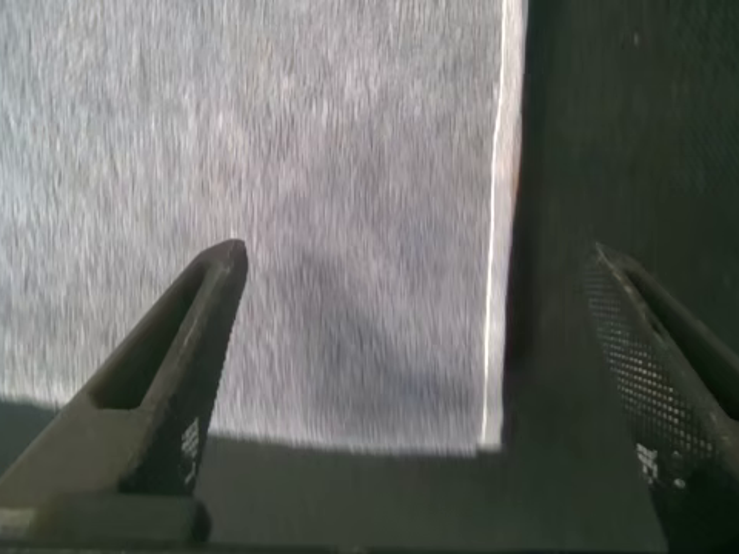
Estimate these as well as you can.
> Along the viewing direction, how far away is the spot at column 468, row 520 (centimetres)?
17.2cm
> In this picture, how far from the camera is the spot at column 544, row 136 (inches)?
5.9in
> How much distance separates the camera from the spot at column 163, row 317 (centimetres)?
9.6cm
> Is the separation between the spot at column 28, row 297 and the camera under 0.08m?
nope
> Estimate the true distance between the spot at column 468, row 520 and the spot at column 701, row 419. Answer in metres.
0.114m
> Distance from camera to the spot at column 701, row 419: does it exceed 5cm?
yep
